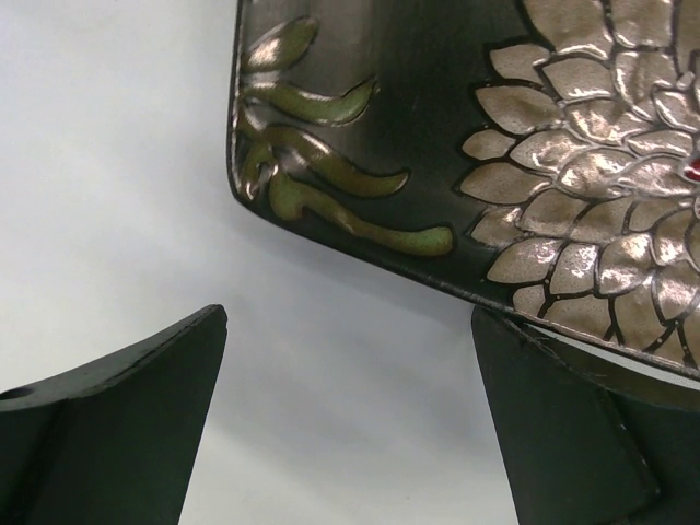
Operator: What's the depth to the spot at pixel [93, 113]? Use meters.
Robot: around 0.175 m
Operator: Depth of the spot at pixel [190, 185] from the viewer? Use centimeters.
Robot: around 17.2 cm
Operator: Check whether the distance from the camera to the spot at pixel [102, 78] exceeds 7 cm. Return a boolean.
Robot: true
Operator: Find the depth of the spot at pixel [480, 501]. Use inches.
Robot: around 7.1 in
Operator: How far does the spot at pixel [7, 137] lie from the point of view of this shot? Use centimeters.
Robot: around 19.3 cm
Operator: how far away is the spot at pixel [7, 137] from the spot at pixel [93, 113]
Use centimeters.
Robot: around 5.4 cm
